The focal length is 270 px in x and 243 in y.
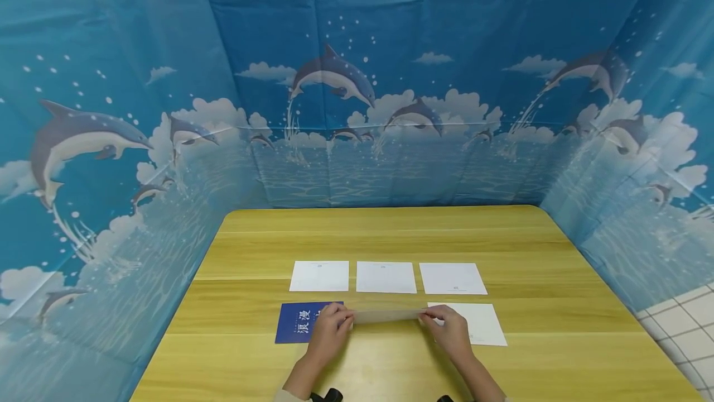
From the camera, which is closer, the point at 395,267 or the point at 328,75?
the point at 328,75

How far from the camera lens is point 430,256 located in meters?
0.71

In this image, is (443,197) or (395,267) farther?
(443,197)

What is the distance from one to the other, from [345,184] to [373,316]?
1.357ft

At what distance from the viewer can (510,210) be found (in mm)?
847

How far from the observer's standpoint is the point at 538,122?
0.67 m

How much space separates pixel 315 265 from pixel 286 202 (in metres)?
0.27

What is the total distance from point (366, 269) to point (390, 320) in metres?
0.15

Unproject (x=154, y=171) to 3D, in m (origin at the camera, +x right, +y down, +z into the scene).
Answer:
(-0.382, -0.063, 0.524)

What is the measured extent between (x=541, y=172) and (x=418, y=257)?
47.1cm

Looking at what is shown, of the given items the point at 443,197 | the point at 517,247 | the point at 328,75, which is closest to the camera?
the point at 328,75

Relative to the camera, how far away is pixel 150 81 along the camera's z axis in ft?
1.62

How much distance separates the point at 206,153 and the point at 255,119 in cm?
16.6

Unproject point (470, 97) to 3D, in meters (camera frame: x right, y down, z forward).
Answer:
(0.289, -0.269, 0.622)

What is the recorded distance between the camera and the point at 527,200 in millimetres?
856

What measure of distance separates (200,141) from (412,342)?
69.5cm

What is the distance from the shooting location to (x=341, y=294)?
2.074 ft

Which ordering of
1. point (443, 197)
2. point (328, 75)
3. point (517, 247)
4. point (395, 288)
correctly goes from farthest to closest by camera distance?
point (443, 197) > point (517, 247) > point (395, 288) > point (328, 75)

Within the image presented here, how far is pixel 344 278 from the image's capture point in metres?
0.66

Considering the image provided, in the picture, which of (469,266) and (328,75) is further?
(469,266)

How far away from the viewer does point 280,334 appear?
559 millimetres

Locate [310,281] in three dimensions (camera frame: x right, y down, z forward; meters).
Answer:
(-0.090, 0.221, 0.653)

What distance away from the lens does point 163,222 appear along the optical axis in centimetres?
57.8
